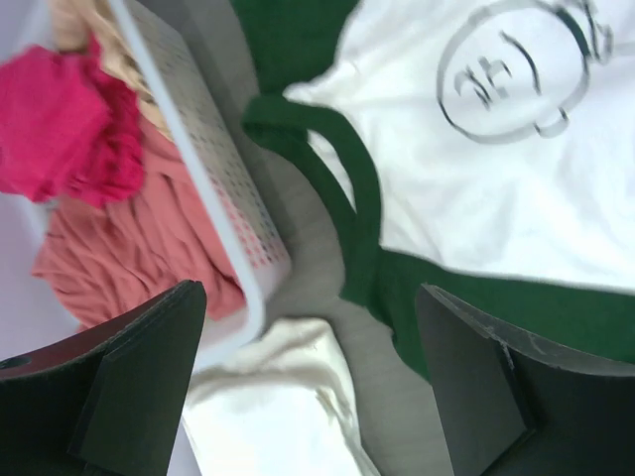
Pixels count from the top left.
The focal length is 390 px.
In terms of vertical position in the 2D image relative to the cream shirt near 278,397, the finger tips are further up.
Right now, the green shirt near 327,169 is 211 mm from the gripper tips.
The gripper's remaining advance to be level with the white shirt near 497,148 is 137 mm.
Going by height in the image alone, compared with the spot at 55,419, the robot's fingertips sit higher.
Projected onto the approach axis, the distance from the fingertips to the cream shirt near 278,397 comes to 39 mm.
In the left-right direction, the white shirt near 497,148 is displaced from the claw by 128 mm to the right.
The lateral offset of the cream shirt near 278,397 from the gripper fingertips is 34 mm to the left.
